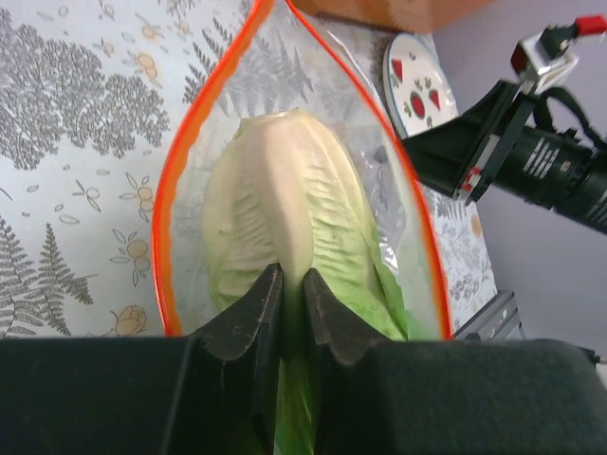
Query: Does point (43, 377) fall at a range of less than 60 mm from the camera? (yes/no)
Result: yes
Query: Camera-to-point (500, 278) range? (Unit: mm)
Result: 680 mm
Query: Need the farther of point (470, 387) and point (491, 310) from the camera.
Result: point (491, 310)
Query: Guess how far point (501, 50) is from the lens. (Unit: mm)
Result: 619 mm
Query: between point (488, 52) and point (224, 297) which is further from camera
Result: point (488, 52)
